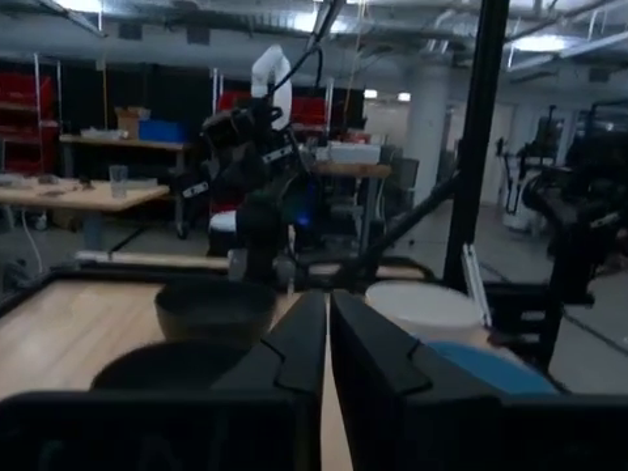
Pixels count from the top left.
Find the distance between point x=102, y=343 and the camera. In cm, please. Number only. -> 53.6
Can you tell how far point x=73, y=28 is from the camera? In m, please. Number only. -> 4.592
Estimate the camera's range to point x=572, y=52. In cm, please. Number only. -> 469.5
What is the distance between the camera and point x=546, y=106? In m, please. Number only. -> 5.023
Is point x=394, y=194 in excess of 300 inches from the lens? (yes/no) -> No
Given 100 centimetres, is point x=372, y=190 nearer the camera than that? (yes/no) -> No
